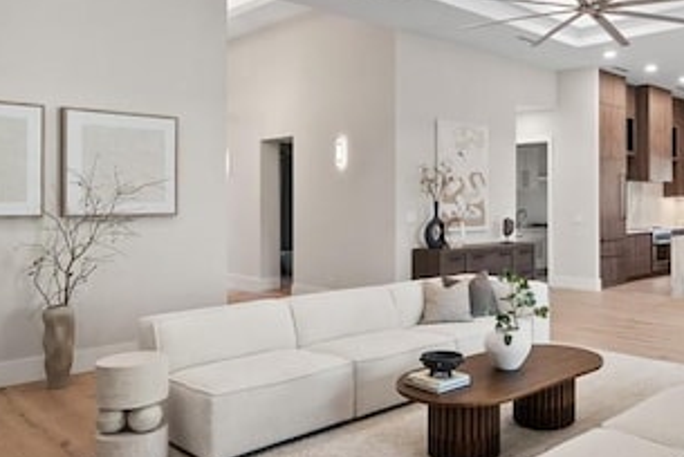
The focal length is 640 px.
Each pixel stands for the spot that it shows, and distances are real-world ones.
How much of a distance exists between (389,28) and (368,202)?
2002mm

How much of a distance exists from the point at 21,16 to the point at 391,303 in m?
3.40

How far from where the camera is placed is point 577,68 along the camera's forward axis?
347 inches

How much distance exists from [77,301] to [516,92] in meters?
5.77

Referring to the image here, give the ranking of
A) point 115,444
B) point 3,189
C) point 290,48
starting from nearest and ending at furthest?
point 115,444 < point 3,189 < point 290,48

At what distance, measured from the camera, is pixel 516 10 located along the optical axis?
20.9ft

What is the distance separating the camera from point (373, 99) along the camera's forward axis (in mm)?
7468

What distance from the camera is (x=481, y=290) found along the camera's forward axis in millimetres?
4888

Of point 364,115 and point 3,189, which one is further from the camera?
point 364,115

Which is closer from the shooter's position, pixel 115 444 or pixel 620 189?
pixel 115 444

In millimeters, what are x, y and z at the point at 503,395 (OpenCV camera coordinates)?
(809, 827, 3125)

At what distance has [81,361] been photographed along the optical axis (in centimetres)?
561

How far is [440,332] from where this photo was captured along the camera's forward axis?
14.7ft

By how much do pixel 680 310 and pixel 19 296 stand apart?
20.9 feet

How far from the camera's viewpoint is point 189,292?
607 cm

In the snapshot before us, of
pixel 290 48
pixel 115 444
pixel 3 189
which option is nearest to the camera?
pixel 115 444

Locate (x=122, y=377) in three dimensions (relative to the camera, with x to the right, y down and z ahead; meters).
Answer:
(-0.97, 0.69, 3.37)

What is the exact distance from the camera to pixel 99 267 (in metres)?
5.65

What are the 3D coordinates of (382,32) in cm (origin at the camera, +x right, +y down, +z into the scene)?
(49, -225, 731)

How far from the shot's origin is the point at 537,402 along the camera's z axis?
3617mm

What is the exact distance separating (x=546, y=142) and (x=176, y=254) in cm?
623

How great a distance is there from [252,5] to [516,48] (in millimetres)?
3338
